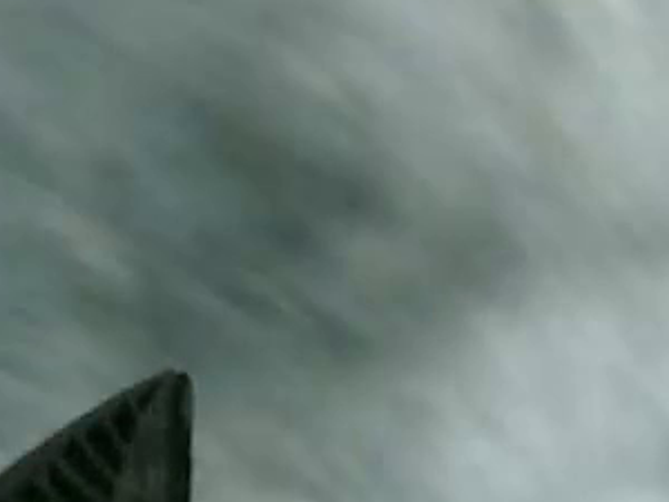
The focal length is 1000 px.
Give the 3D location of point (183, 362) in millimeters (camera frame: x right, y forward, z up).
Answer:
(-24, 158, -18)

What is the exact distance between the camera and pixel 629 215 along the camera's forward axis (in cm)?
17.1

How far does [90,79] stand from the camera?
16.0cm

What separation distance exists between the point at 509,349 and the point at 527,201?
2.4 centimetres

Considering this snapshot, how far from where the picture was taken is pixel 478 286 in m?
0.166

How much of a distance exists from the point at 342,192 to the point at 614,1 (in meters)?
0.058

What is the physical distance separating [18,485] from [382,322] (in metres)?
0.074

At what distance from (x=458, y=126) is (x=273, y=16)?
3.6 cm

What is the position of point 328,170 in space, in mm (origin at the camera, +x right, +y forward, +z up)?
(-1, 164, 13)

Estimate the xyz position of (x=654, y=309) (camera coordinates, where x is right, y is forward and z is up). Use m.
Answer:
(0.052, 0.170, -0.009)

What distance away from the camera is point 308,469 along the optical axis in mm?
158

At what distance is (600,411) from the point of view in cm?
16.7

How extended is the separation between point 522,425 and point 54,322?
0.250 ft

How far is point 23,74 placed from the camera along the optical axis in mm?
159

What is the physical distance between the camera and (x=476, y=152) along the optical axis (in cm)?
16.8

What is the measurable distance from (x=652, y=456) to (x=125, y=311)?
8.8 cm

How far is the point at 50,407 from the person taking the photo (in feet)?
0.506

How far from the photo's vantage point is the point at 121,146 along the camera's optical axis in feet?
0.525
